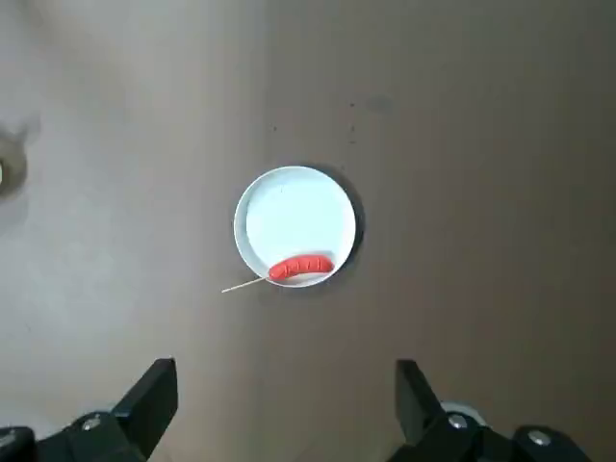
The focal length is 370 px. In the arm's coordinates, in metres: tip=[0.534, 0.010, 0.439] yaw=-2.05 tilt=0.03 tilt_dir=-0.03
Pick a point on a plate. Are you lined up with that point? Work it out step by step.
Plate: pixel (295, 206)
Spot straight below the gripper: (308, 243)
Offset right in the picture ≈ -0.019 m
Offset up in the picture ≈ 0.058 m
Picture right, in the arm's axes = (cos(yaw), sin(yaw)) = (cos(-2.05), sin(-2.05)) = (-0.461, -0.887)
Picture up, in the arm's axes = (-sin(yaw), cos(yaw)) = (0.887, -0.461)
Move = offset right × picture right + offset up × picture up = -0.019 × (-0.461, -0.887) + 0.058 × (0.887, -0.461) = (0.060, -0.010) m
Goal = tip + move = (0.534, 0.010) + (0.060, -0.010) = (0.594, 0.000) m
Distance to move = √(0.060² + (-0.010)²) = 0.061 m
Lined up (within 0.02 m)? 0.061 ≥ 0.02, so no
